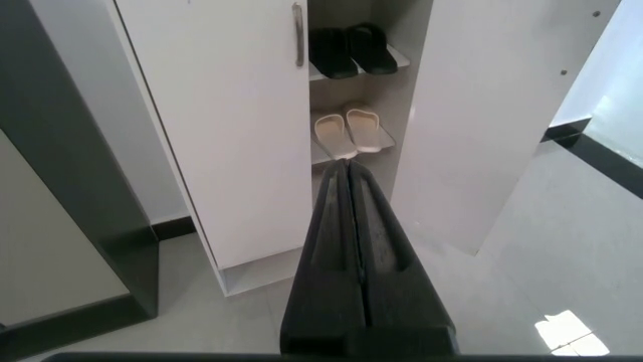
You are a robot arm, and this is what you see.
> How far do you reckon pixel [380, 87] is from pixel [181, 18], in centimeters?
61.1 centimeters
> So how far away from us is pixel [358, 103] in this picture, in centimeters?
108.6 centimeters
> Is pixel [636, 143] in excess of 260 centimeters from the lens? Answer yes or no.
no
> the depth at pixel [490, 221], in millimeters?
855 millimeters
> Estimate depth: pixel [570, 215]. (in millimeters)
1276 millimeters
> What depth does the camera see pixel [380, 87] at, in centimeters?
96.1 centimeters
